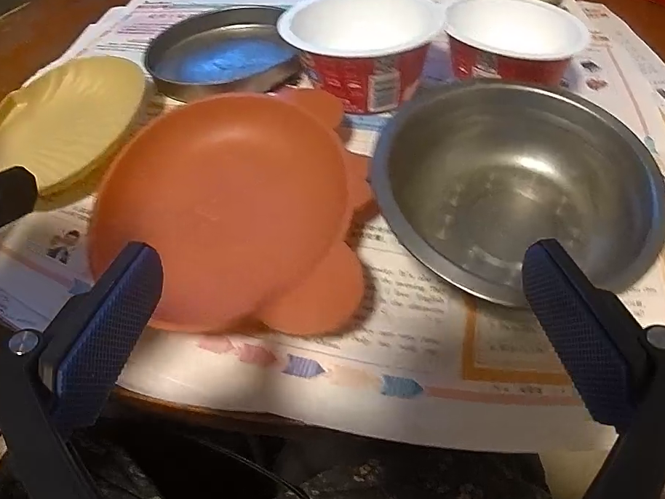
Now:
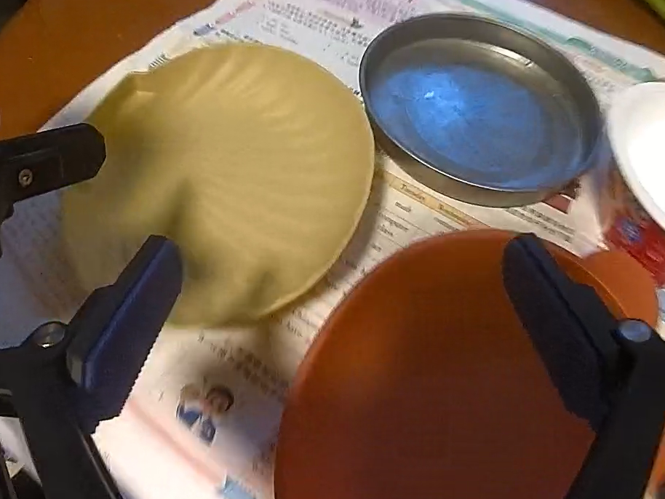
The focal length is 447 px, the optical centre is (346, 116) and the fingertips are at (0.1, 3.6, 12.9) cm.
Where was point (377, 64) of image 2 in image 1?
[162, 52]
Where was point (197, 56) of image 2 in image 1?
[50, 74]
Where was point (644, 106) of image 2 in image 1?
[320, 5]
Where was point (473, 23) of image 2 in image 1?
[228, 13]
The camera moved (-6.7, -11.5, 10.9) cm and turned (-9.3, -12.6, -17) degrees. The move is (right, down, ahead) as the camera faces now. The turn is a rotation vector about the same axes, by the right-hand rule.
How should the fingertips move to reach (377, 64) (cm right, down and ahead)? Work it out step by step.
In image 1: (162, 52)
Lens distortion: too large to triangulate
Depth ≈ 25.2 cm
Right of the camera = (x - centre x) * depth / focal length = (377 - 346) * 25.2 / 447 = 1.7 cm
Down from the camera = (y - centre y) * depth / focal length = (64 - 116) * 25.2 / 447 = -2.9 cm
From the fingertips = (right, down, depth) - fingertips = (1.7, -2.9, 25.2) - (0.1, 3.6, 12.9) = (1.6, -6.5, 12.3) cm
Between the fingers? no
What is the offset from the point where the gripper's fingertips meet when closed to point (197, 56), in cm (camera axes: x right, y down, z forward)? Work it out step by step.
In image 1: (50, 74)
Lens distortion: too large to triangulate
Depth ≈ 23.2 cm
Right of the camera ≈ -8.1 cm
Down from the camera ≈ -3.3 cm
From the fingertips = (right, down, depth) - fingertips = (-8.1, -3.3, 23.2) - (0.1, 3.6, 12.9) = (-8.2, -6.9, 10.3) cm
Between the fingers? no
